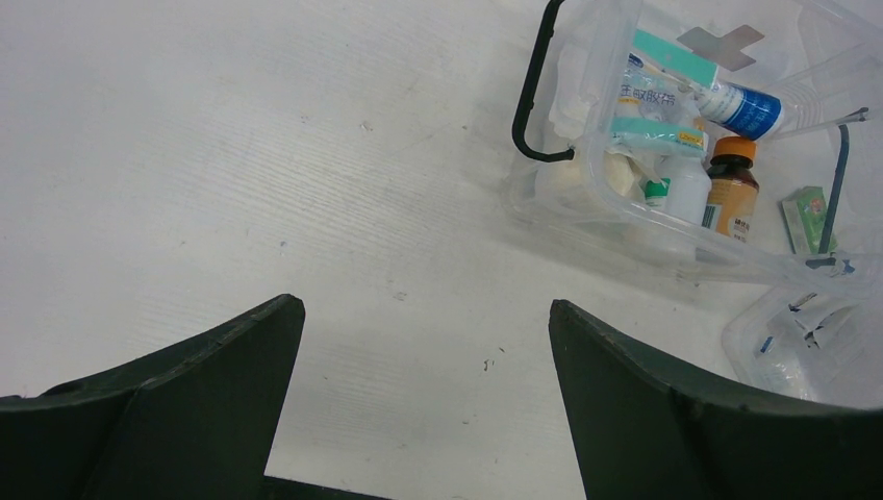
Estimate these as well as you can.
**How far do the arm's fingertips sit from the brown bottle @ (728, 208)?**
About 30.1 centimeters

